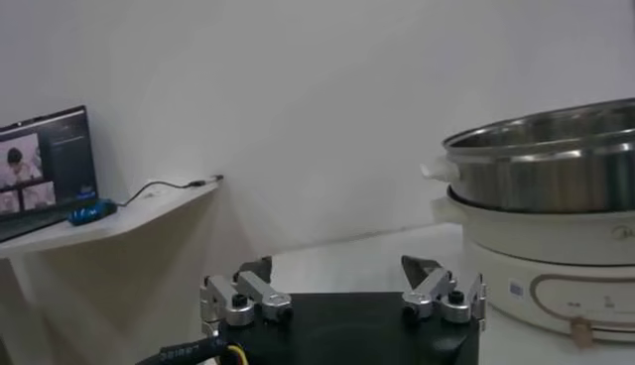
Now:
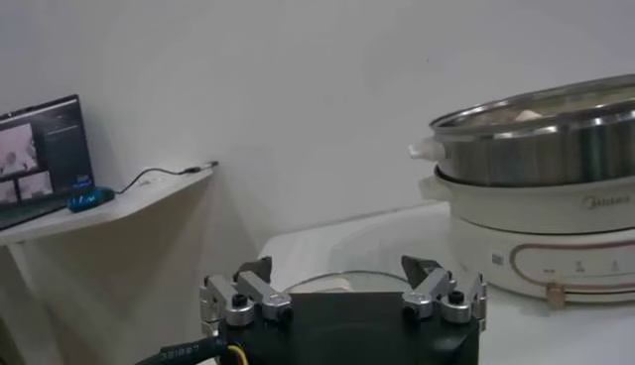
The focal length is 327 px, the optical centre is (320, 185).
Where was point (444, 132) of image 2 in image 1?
[457, 152]
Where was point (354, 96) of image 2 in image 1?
[363, 112]
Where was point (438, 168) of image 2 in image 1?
[450, 189]
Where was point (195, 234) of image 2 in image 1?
[198, 248]
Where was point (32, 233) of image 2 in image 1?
[30, 247]
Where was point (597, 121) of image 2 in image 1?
[625, 146]
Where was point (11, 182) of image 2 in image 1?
[15, 192]
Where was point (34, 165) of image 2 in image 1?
[38, 175]
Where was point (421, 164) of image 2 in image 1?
[433, 183]
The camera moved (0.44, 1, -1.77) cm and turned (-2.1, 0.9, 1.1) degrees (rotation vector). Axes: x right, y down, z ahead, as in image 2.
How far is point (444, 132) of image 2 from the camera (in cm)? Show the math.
Same point in image 1: (457, 152)
Lens distortion: small
Without the rotation = (457, 152) rotated by (2.1, -0.9, -1.1) degrees = (451, 138)
Parallax in x = 451 - 444 = 7 px, too small to triangulate
Depth ≈ 41.3 cm
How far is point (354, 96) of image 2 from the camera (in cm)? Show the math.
Same point in image 1: (363, 112)
Lens distortion: small
Without the rotation = (363, 112) rotated by (2.1, -0.9, -1.1) degrees = (357, 99)
Parallax in x = 357 - 354 = 3 px, too small to triangulate
Depth ≈ 74.5 cm
